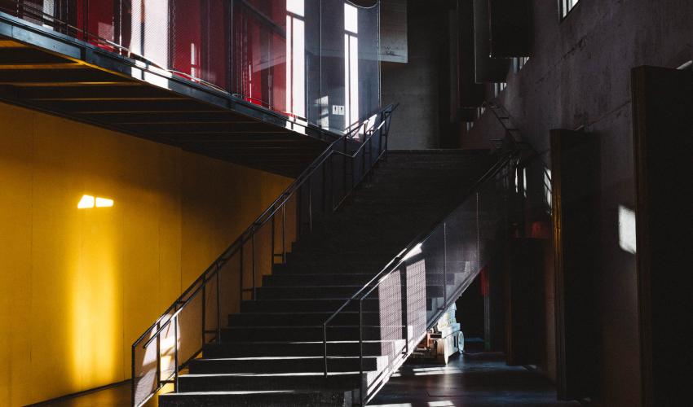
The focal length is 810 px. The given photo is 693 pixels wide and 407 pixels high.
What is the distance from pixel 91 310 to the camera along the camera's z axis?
10250 millimetres

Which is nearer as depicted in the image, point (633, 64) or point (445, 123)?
point (633, 64)

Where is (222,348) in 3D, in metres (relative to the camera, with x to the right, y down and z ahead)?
(-1.38, 1.62, 8.96)

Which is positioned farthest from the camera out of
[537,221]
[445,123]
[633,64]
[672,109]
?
[445,123]

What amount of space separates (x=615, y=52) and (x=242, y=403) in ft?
17.5

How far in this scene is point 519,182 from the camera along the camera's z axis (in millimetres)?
11930

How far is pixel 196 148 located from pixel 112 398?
4680 mm

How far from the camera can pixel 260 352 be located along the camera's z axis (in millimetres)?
8883

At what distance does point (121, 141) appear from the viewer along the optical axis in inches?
435

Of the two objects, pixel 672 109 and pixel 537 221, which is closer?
pixel 672 109

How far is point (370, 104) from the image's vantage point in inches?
598

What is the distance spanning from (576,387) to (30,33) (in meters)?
6.97

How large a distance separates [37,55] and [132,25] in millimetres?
1199

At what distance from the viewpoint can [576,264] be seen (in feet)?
30.6

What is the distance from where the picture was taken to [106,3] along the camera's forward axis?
24.9 feet

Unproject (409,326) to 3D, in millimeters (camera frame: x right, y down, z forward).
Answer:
(718, 1394, 9148)

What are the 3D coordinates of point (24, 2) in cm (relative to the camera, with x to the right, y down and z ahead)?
(-260, -163, 651)

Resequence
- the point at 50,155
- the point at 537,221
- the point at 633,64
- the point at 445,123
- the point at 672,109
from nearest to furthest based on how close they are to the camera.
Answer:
1. the point at 672,109
2. the point at 633,64
3. the point at 50,155
4. the point at 537,221
5. the point at 445,123

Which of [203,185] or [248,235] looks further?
[203,185]

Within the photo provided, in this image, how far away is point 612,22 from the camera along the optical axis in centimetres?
869

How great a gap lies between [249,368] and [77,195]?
3324 mm

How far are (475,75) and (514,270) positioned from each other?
4.26 metres

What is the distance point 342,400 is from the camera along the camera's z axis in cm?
785
